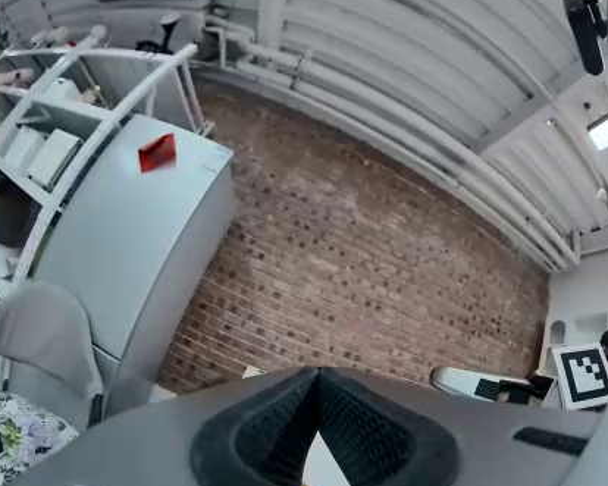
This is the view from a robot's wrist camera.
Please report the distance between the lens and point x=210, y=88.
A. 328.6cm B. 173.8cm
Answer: B. 173.8cm
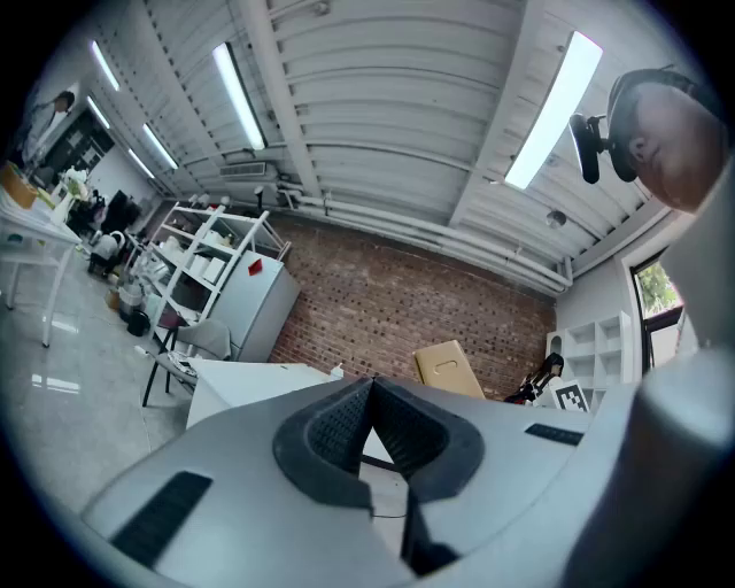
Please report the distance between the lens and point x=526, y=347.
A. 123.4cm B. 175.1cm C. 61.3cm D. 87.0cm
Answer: B. 175.1cm
